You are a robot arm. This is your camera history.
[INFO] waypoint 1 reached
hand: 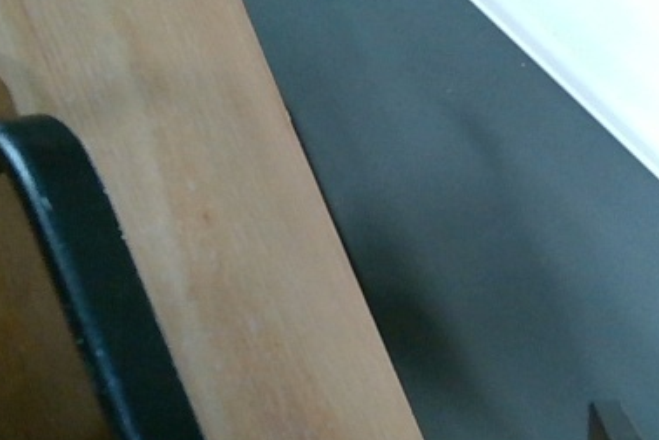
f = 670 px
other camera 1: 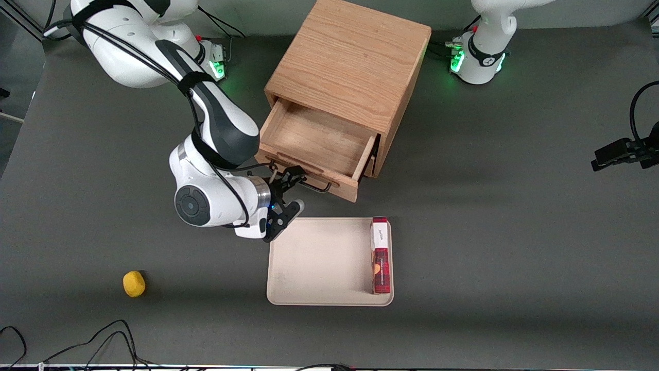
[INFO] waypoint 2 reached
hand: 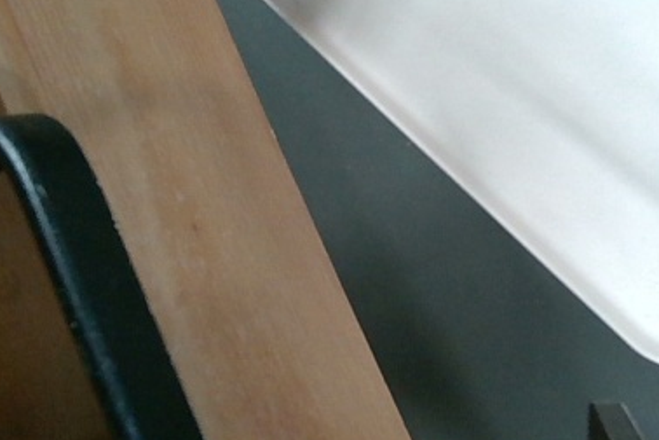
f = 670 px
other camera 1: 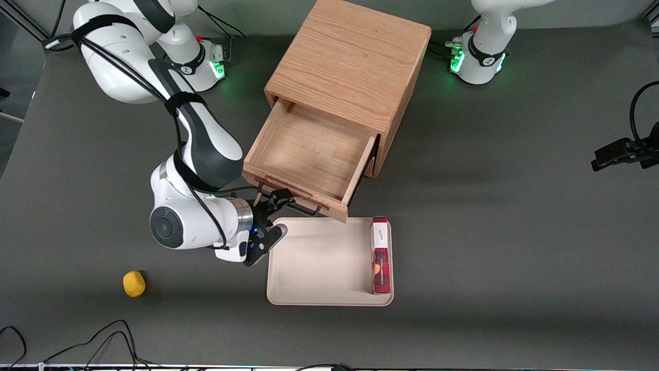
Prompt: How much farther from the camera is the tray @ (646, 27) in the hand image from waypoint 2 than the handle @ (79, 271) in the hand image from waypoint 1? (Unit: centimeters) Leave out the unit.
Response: 20.8

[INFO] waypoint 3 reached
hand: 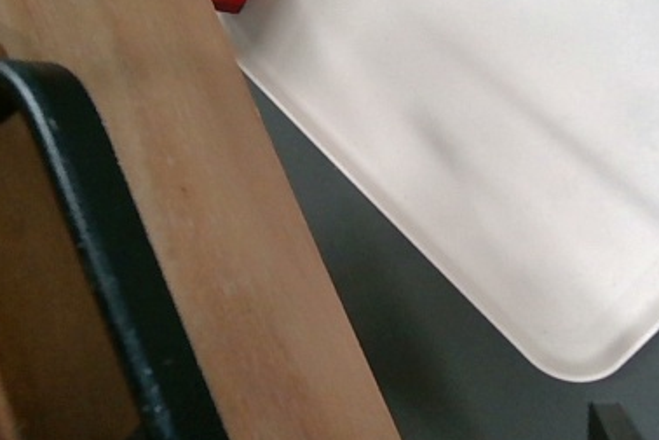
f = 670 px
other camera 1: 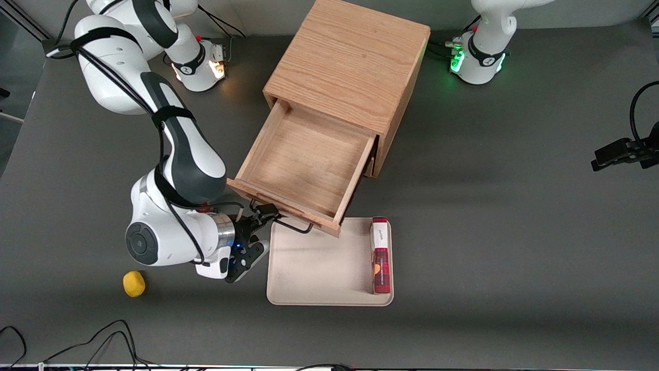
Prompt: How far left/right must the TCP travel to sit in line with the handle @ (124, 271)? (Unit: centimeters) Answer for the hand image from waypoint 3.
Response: 4.5 left

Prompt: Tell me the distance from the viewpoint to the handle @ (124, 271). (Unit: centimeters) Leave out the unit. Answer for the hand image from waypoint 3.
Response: 12.3

